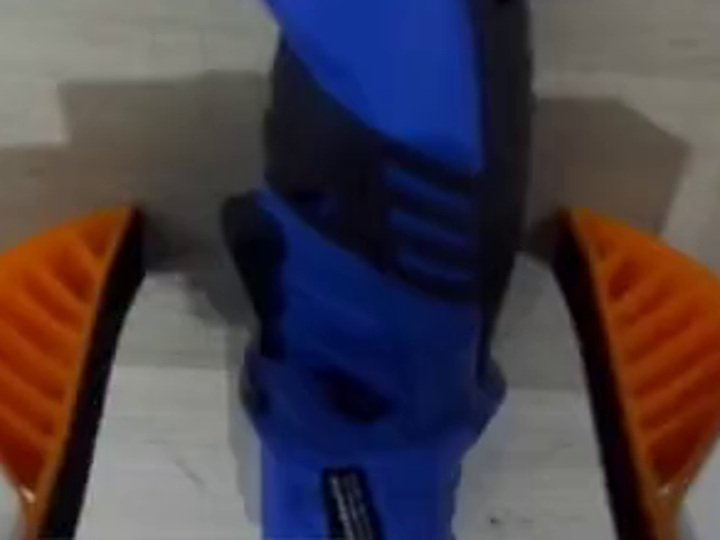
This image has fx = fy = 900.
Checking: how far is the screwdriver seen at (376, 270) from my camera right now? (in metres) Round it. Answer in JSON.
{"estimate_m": 0.16}
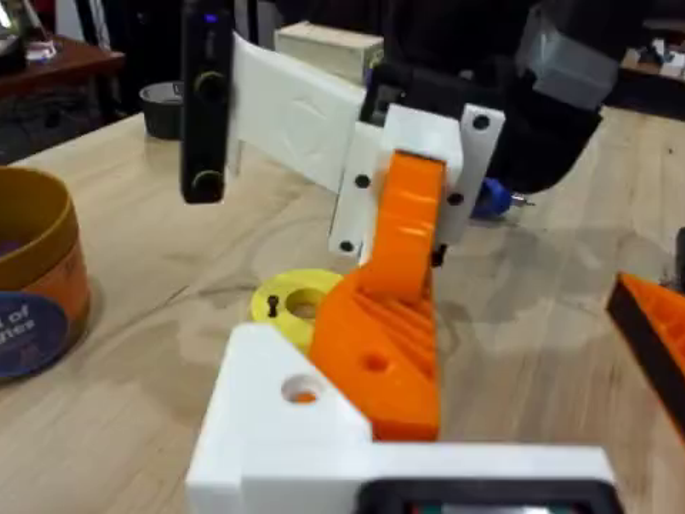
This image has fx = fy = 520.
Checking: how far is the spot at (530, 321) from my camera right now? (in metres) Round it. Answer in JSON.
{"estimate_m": 0.42}
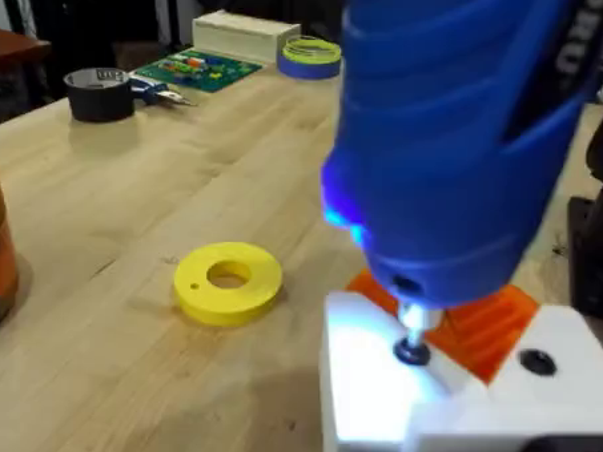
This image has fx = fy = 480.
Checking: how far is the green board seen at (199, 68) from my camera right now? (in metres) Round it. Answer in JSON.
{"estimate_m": 0.86}
